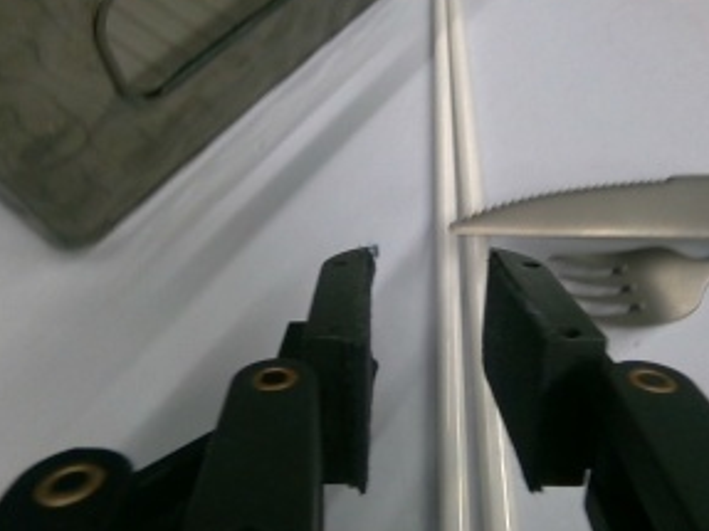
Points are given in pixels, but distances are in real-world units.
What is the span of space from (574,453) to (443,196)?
0.338ft

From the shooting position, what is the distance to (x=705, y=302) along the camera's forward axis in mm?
156

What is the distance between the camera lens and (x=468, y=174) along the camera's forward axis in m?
0.17

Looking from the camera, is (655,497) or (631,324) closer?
(655,497)

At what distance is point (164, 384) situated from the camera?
0.14m

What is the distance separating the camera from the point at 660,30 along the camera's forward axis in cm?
19.7

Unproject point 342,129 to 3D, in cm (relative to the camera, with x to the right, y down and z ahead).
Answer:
(-0.4, -4.4, 17.4)

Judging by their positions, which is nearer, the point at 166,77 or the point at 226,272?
the point at 166,77

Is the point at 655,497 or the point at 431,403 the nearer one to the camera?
the point at 655,497

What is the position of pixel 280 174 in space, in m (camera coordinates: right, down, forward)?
(-0.023, -0.028, 0.167)

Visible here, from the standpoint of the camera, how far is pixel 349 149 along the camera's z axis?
0.17 m

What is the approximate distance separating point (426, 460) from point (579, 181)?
10.0 centimetres

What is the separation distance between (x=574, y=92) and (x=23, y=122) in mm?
165

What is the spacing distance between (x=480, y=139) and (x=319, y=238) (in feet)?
0.21

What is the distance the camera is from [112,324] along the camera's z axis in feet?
0.48

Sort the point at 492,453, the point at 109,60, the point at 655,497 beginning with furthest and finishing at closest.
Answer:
1. the point at 492,453
2. the point at 109,60
3. the point at 655,497

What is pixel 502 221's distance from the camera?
0.14 meters

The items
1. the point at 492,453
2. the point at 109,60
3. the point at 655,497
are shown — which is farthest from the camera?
the point at 492,453

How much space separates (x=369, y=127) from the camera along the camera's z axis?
175 mm

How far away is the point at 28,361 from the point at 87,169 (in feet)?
0.18

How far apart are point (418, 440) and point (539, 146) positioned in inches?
4.04

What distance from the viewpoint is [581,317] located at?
77 millimetres

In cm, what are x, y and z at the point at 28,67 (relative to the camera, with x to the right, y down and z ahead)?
(-6.1, -3.7, 10.2)
